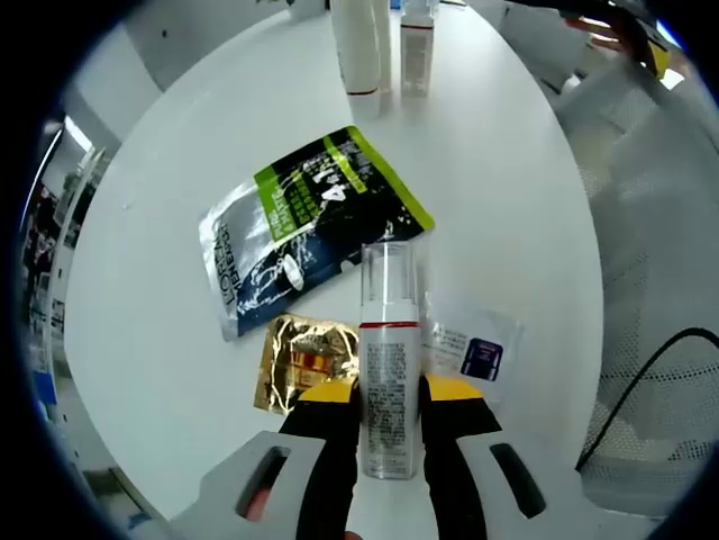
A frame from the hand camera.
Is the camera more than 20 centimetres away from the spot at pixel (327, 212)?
nope
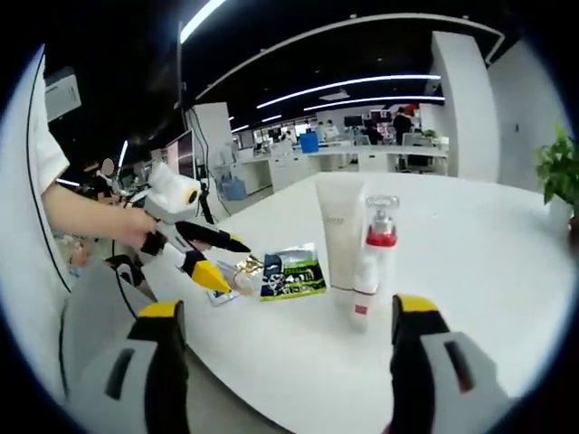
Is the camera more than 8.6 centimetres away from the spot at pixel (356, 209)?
yep
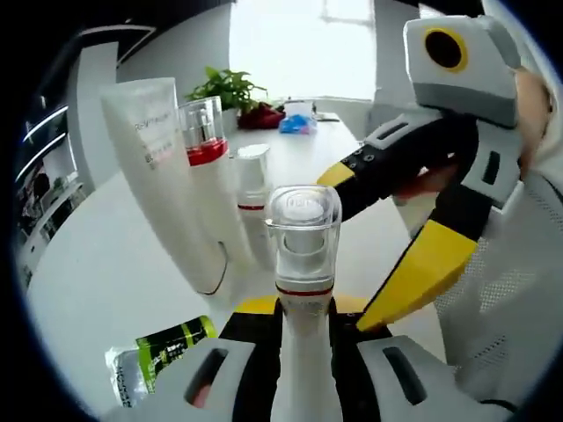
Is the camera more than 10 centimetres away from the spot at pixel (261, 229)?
yep
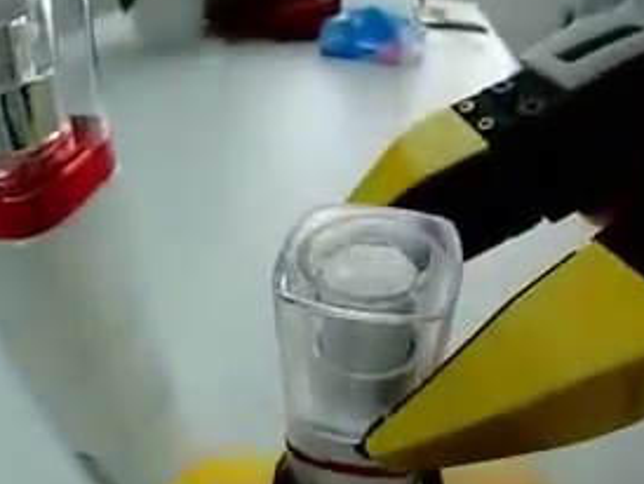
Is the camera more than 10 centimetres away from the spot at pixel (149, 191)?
yep
